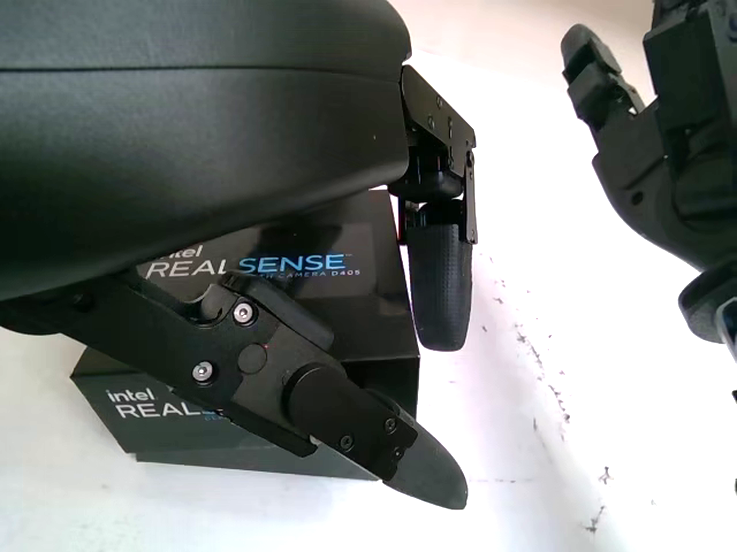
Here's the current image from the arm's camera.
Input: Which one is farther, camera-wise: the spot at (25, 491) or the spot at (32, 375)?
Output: The spot at (32, 375).
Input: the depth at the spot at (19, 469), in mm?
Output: I'd estimate 145 millimeters.
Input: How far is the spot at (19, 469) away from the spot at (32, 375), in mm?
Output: About 34 millimeters.
